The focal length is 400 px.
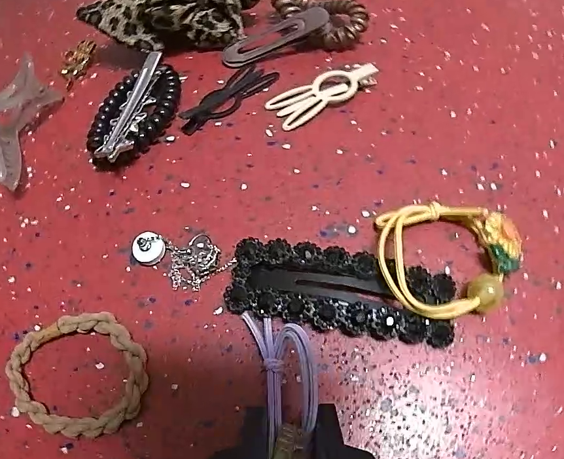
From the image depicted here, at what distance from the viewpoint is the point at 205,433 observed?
117 mm

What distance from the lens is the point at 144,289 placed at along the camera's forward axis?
143 millimetres

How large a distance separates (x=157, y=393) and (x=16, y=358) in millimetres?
63

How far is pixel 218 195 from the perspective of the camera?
6.28 inches

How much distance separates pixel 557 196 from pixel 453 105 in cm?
6.4

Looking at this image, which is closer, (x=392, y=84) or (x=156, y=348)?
(x=156, y=348)

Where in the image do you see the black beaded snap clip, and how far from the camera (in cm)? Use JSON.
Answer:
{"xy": [340, 290], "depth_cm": 13.3}

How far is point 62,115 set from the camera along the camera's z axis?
196mm

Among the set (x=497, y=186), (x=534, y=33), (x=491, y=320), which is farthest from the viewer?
(x=534, y=33)

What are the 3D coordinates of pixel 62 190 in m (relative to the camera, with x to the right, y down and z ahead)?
(-0.102, -0.023, 0.170)

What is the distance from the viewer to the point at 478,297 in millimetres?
125

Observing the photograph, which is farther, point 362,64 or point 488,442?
point 362,64

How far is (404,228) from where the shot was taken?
148 millimetres

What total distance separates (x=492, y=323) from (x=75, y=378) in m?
0.15

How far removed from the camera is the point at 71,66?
8.39 inches

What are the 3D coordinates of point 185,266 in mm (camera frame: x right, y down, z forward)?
(-35, 13, 145)

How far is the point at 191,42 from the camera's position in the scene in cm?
20.5

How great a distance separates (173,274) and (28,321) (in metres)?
0.07
